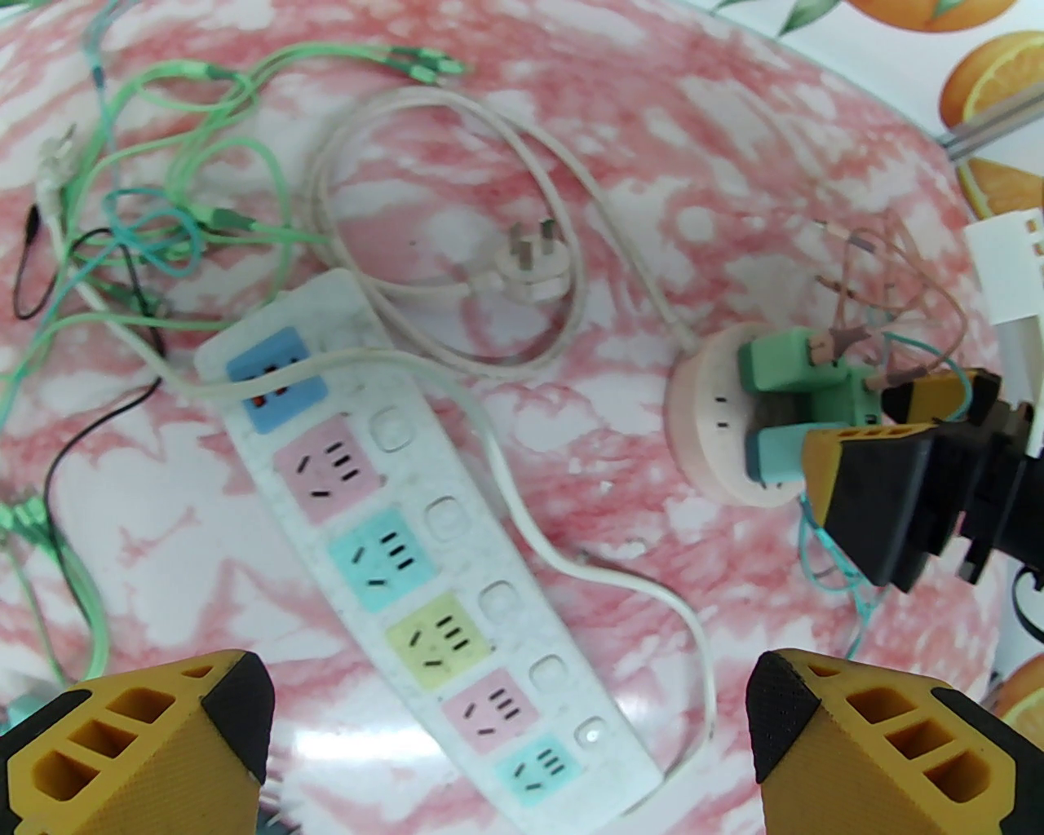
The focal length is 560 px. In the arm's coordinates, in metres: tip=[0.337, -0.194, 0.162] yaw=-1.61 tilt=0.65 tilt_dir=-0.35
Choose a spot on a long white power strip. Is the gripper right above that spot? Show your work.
Long white power strip: at (356, 468)
Spot straight below the gripper: (406, 575)
Error right in the image ≈ -0.020 m
Error up in the image ≈ 0.043 m
Image right, in the arm's axes = (cos(yaw), sin(yaw)) = (cos(-1.61), sin(-1.61)) = (-0.039, -0.999)
Image up, in the arm's axes = (-sin(yaw), cos(yaw)) = (0.999, -0.039)
Move = error right · image right + error up · image up = -0.020 · (-0.039, -0.999) + 0.043 · (0.999, -0.039) = (0.044, 0.018) m
New position = tip + move = (0.337, -0.194) + (0.044, 0.018) = (0.381, -0.176) m
Distance to move = √(0.044² + 0.018²) = 0.048 m
Lined up (within 0.02 m)? 0.048 ≥ 0.02, so no
